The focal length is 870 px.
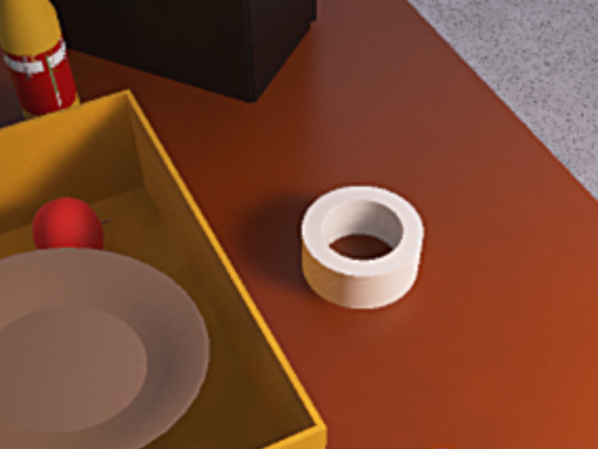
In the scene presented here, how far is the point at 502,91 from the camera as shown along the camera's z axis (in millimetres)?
1988

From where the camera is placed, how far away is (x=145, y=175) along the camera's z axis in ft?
2.885

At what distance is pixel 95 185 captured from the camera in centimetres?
87.7

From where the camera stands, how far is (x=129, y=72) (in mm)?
1036

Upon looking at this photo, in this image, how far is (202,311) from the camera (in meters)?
0.795

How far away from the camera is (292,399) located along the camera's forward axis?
0.624 m

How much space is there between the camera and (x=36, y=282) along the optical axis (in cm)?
69.3
